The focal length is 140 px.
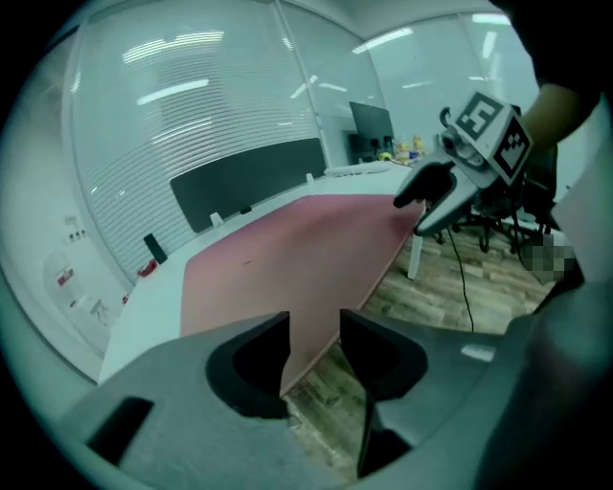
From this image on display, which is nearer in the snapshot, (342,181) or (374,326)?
(374,326)

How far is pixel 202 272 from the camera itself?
0.230 metres

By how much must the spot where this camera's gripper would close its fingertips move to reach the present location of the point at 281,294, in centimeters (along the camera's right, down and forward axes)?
(-3.7, -0.2, 2.4)

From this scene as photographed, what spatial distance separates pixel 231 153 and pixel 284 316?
704 mm

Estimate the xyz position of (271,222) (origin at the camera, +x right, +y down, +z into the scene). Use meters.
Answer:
(-0.099, -0.047, 0.355)

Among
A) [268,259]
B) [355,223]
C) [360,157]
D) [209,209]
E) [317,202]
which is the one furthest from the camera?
[360,157]

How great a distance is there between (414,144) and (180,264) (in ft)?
5.111

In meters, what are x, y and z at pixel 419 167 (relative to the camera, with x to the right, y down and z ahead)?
(0.166, -0.114, 0.178)

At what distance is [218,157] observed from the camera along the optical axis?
503mm

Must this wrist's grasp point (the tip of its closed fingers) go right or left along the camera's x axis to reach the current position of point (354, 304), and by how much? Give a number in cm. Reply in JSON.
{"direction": "right", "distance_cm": 2.9}

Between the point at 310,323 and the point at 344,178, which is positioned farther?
the point at 344,178

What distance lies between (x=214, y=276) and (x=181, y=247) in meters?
0.500

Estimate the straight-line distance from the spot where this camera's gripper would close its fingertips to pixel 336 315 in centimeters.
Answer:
1.5

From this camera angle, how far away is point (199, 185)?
0.462 m

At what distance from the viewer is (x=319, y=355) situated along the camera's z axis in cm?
9.1

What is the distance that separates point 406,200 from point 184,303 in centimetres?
38.2

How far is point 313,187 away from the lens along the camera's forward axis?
65.9 cm

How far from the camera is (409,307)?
2.493ft

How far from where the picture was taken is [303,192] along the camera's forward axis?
605mm

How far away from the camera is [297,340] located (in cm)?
10.2

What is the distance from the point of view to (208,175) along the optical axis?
47.4 cm

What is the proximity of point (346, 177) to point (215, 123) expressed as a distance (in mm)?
650

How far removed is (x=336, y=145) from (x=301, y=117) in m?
0.333

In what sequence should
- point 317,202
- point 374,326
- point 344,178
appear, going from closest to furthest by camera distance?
point 374,326 → point 317,202 → point 344,178

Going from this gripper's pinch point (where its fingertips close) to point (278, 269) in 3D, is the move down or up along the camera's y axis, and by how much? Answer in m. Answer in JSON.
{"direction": "up", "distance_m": 0.022}

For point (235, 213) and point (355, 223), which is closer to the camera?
point (355, 223)

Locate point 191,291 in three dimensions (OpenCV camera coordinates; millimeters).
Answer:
(-197, 83, 191)
